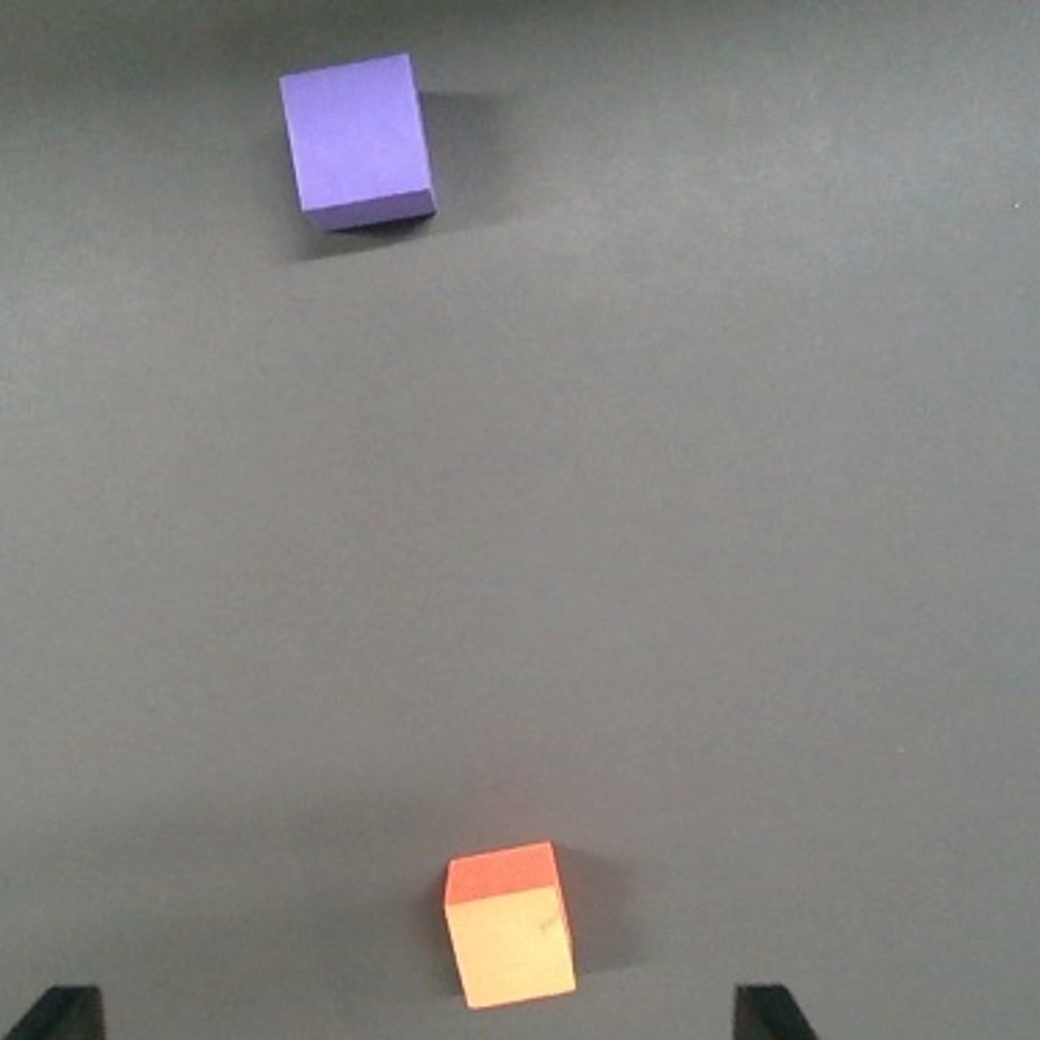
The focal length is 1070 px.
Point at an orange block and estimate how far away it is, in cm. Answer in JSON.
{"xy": [502, 897], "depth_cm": 57.2}
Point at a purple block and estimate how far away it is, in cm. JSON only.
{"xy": [355, 117], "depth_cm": 49.4}
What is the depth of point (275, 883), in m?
0.63
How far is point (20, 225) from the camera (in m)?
0.56
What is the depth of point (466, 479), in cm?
58.1
